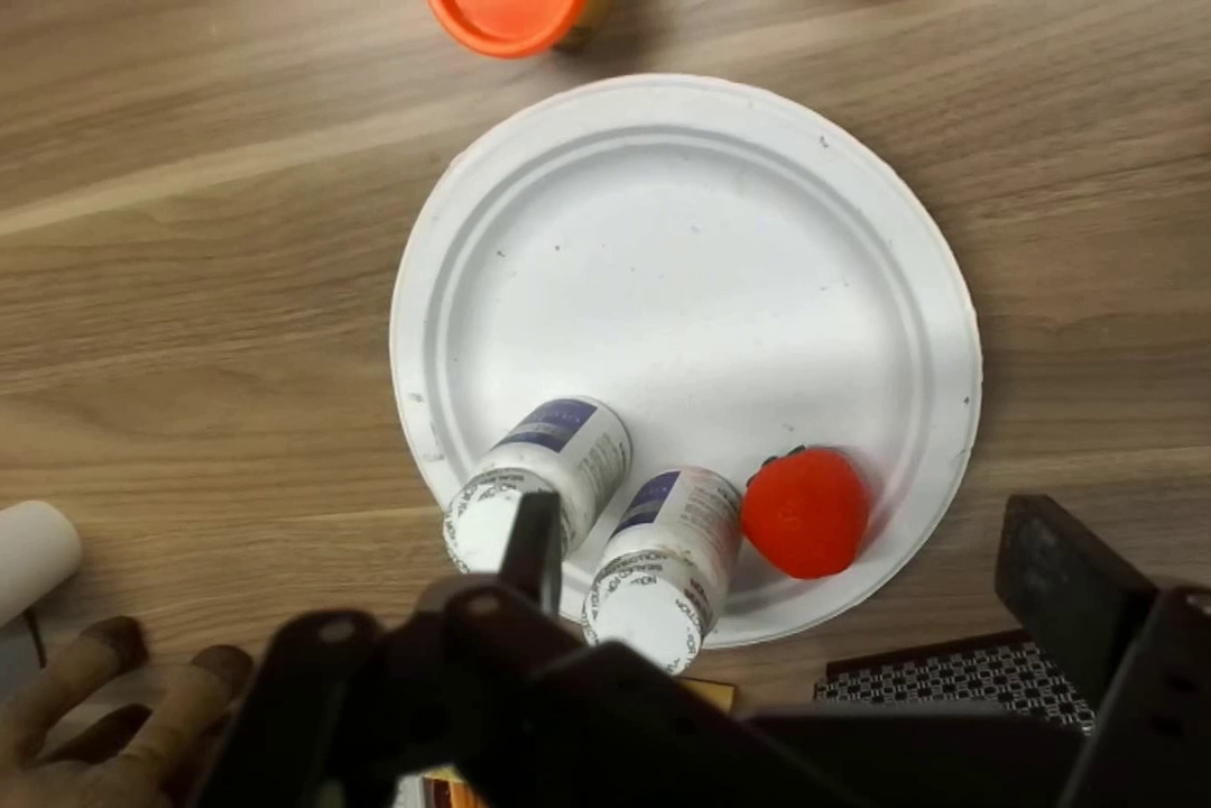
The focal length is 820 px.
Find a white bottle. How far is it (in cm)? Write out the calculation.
Position in the image: (672, 551)
Edges: (610, 540), (728, 587)
Size in pixels = √((728 - 610)² + (587 - 540)²) = 127 px
Real size ≈ 4.2 cm
Depth = focal length · real size / size in pixels = 820 · 4.2 / 127 = 27.1 cm
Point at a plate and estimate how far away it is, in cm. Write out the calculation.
Position in the image: (676, 262)
Edges: (394, 299), (978, 415)
Size in pixels = √((978 - 394)² + (415 - 299)²) = 595 px
Real size ≈ 21.6 cm
Depth = focal length · real size / size in pixels = 820 · 21.6 / 595 = 29.8 cm
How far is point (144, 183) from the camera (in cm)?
35.2
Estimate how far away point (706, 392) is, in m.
0.316
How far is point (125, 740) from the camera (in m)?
0.439
